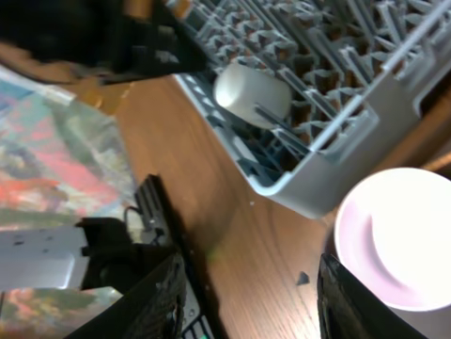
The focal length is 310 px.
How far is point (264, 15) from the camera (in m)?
0.507
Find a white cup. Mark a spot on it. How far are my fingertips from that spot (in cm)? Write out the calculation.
Where the fingertips would meet: at (246, 280), depth: about 9.5 cm
White cup: at (246, 88), depth: about 36.9 cm
Forward = object depth - fingertip depth = 36.9 - 9.5 = 27.4 cm
Right of the fingertips: about 0.0 cm
Down from the fingertips: about -13.2 cm
Straight-line distance = sqrt(forward^2 + right^2 + down^2) = sqrt(27.4^2 + 0.0^2 + (-13.2)^2) = 30.4 cm
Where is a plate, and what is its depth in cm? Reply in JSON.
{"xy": [412, 234], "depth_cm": 29.1}
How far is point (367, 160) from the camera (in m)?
0.328
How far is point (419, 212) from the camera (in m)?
0.285
